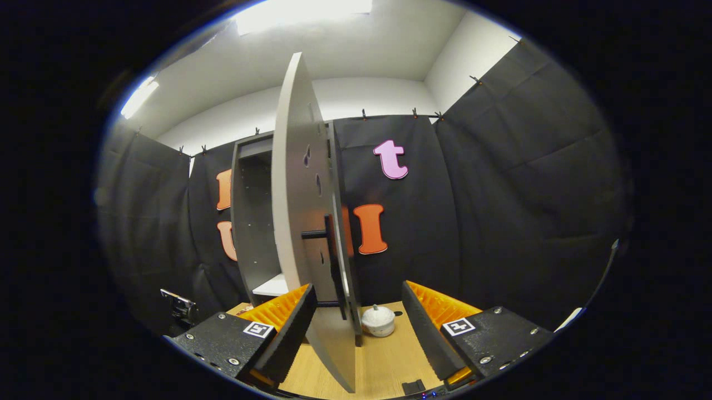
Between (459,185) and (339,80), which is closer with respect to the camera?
(459,185)

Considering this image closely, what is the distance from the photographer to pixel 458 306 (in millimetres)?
85

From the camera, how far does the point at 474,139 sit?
778mm

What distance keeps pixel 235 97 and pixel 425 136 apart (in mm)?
2147

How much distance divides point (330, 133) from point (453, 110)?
2.966 ft

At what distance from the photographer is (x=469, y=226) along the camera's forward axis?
83.3 cm

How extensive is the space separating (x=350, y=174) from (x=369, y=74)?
1.62 meters

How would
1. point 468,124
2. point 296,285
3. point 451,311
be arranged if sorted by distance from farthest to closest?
point 468,124 → point 296,285 → point 451,311

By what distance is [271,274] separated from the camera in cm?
62.9

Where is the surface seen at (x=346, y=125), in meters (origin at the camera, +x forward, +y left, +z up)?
(0.984, 0.063, 0.546)

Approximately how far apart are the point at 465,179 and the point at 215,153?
1.66m

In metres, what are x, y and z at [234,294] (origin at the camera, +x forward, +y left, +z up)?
(0.816, 0.802, -0.666)

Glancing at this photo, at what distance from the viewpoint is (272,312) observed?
8.9cm

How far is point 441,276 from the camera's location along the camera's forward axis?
0.83 meters

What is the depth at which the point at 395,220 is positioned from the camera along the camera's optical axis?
891 mm

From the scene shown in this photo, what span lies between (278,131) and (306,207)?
0.351 feet

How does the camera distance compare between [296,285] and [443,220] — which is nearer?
[296,285]

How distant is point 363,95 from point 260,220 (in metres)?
1.53

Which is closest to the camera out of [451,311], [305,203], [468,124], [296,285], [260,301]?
[451,311]

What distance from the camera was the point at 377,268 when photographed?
2.786 ft

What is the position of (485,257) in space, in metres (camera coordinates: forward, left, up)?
(0.723, -0.674, -0.317)

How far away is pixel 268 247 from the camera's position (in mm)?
659

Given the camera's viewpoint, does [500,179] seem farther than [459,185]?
No
